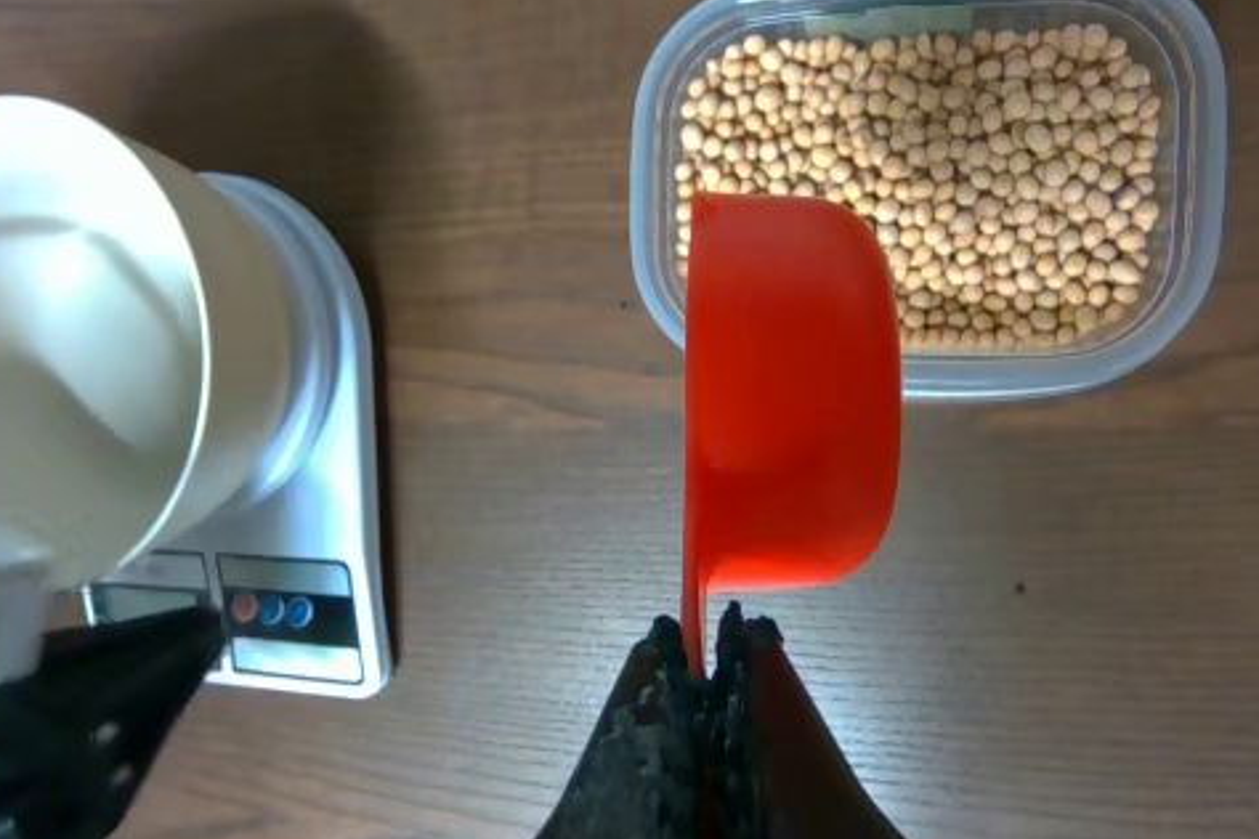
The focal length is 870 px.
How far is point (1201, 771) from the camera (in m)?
0.292
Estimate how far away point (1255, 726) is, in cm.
28.7
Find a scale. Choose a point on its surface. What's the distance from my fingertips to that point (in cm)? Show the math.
Where the fingertips would meet: at (678, 705), depth ≈ 9.5 cm
Scale: at (277, 561), depth ≈ 36.1 cm
Forward = object depth − fingertip depth = 36.1 − 9.5 = 26.6 cm
Right of the fingertips ≈ -16.9 cm
Down from the fingertips ≈ 3.8 cm
Total distance = √(forward² + right² + down²) = √(26.6² + (-16.9)² + 3.8²) = 31.7 cm
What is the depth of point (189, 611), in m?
0.341
